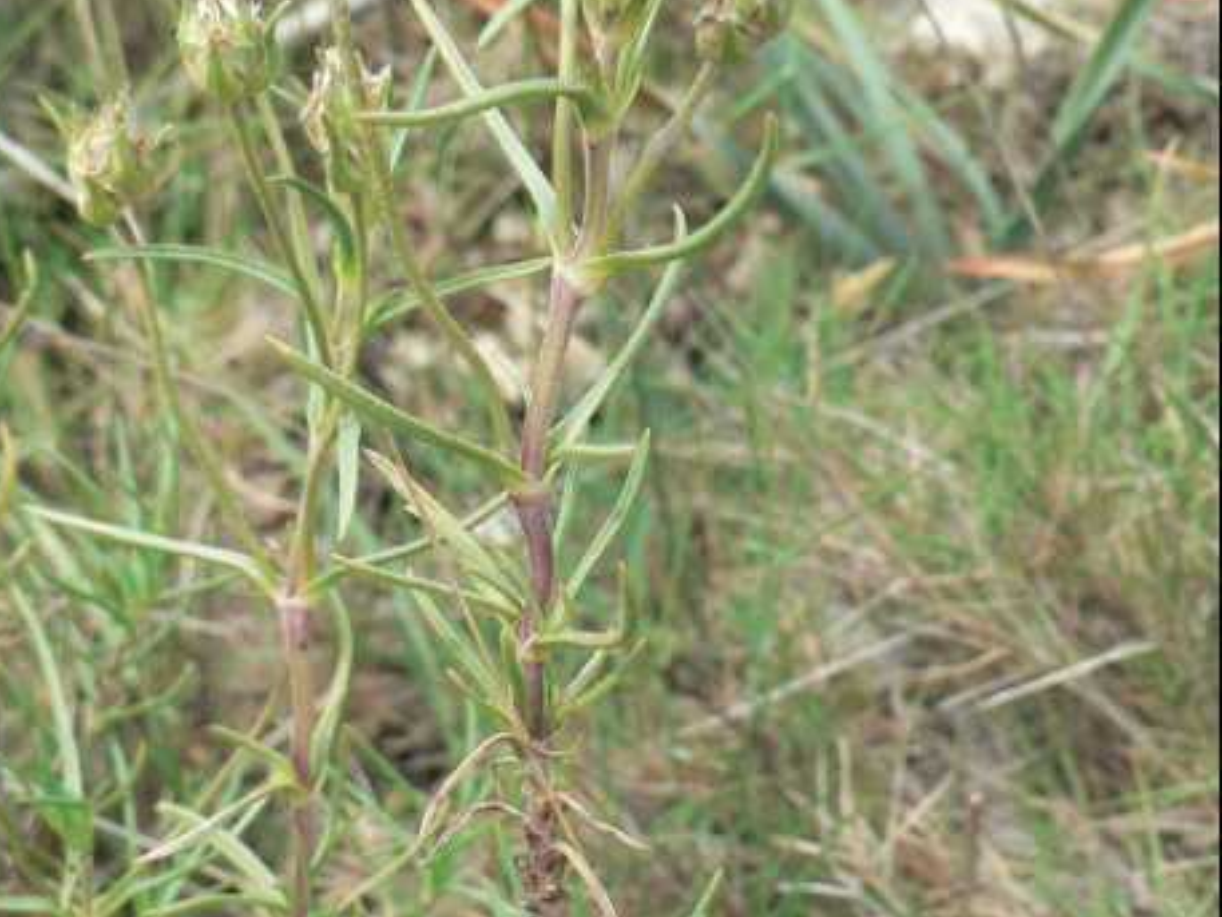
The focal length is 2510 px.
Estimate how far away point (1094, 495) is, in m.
0.28
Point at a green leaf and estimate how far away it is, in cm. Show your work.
Location: (402, 418)
Edge pixels: (268, 340), (533, 487)
Apparent size = √((533 - 268)² + (487 - 340)²) = 303 px
True size ≈ 1.9 cm
Depth = focal length × true size / apparent size = 2510 × 1.9 / 303 = 15.7 cm
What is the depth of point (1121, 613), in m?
0.28
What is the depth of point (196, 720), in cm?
30.0
